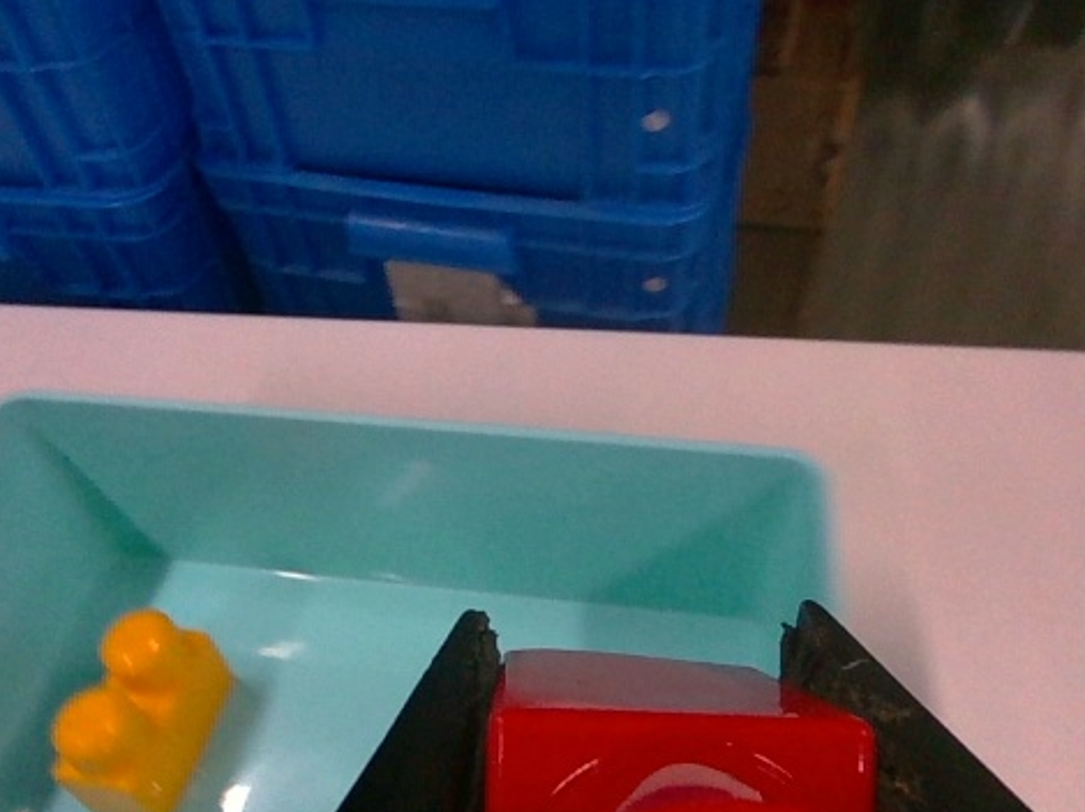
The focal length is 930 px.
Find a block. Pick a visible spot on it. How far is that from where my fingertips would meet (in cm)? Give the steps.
Where the fingertips would meet: pixel (638, 635), depth ≈ 10.1 cm
Block: pixel (130, 737), depth ≈ 31.1 cm
Forward = object depth - fingertip depth = 31.1 - 10.1 = 21.0 cm
Right of the fingertips ≈ -15.2 cm
Down from the fingertips ≈ 8.2 cm
Total distance = √(forward² + right² + down²) = √(21.0² + (-15.2)² + 8.2²) = 27.2 cm
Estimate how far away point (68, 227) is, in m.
0.57
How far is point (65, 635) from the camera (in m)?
0.39
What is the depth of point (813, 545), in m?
0.30
